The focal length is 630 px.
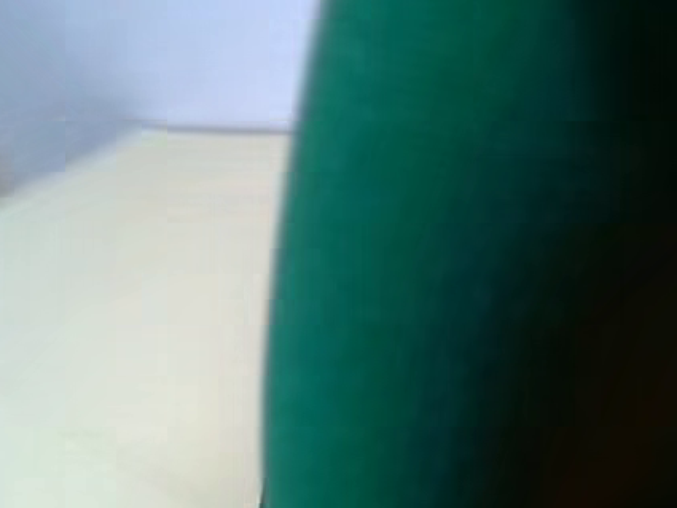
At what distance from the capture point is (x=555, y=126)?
0.07 m

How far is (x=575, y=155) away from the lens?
7.4cm

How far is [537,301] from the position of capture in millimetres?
72

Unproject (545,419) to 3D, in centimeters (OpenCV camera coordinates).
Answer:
(2.4, 1.9, 7.0)

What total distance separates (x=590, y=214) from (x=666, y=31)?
0.02 m

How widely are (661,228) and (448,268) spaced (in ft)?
0.09

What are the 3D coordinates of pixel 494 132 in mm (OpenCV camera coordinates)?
(19, -15, 77)

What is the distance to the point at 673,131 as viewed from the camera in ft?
0.25

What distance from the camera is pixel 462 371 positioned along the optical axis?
70 millimetres

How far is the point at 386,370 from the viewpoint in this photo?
72 mm

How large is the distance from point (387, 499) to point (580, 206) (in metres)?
0.04

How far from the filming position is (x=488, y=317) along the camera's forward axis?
7.2 centimetres

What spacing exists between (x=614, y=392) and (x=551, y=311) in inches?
0.51

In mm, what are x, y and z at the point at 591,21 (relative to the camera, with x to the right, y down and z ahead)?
(30, -27, 74)

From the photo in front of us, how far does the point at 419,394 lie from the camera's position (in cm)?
7.0

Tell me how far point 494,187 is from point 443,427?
0.096 ft

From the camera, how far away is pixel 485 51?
0.08 metres
